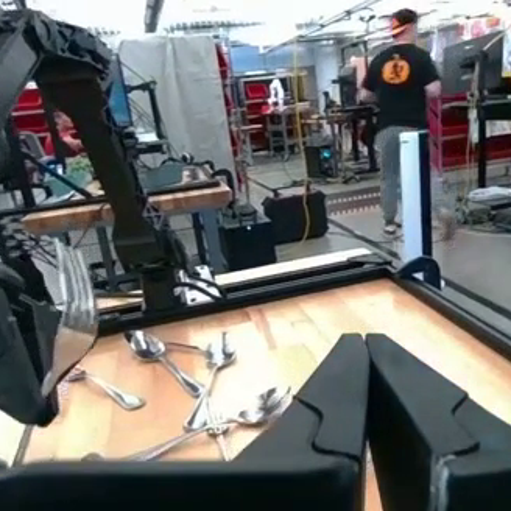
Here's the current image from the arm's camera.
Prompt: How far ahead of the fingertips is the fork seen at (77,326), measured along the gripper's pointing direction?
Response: 211 millimetres

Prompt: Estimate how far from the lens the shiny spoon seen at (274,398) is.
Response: 513 millimetres

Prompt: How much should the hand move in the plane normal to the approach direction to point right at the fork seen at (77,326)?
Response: 171 millimetres left; 95 millimetres down

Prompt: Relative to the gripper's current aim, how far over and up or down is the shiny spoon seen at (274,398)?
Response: 52 millimetres left; 238 millimetres down

